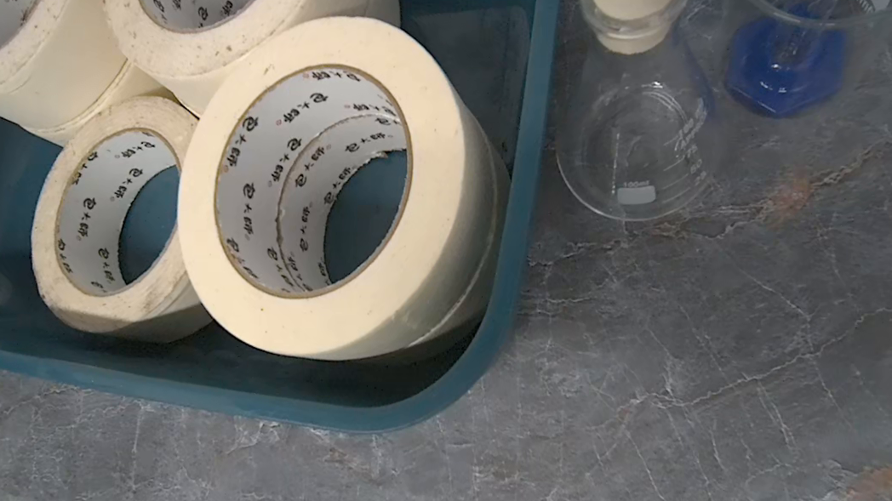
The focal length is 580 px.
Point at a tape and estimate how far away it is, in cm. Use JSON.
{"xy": [131, 142], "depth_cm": 30.6}
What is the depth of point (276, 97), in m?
0.221
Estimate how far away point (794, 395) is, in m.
0.210
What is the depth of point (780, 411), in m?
0.211
